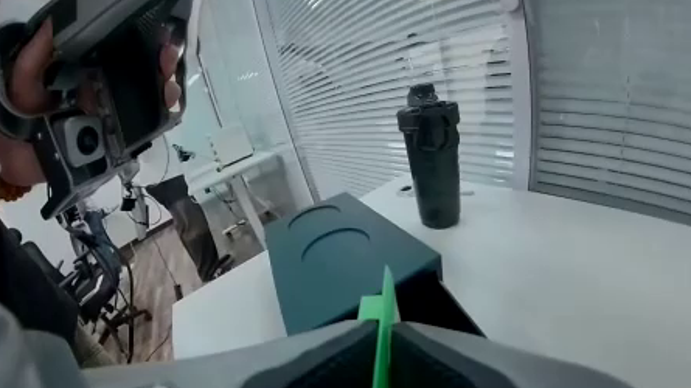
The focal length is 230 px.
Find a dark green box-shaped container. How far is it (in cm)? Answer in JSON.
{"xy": [345, 258], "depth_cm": 24.8}
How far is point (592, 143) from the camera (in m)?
0.309
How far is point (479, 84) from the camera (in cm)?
41.7
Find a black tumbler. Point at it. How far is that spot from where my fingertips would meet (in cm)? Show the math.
Where the fingertips would meet: at (363, 315), depth ~ 10.7 cm
Black tumbler: at (435, 162), depth ~ 32.4 cm
Ahead = object depth - fingertip depth = 32.4 - 10.7 = 21.7 cm
Right of the fingertips ~ 8.8 cm
Down from the fingertips ~ -11.4 cm
Distance = sqrt(ahead**2 + right**2 + down**2) = sqrt(21.7**2 + 8.8**2 + (-11.4)**2) = 26.0 cm
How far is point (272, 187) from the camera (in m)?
2.126
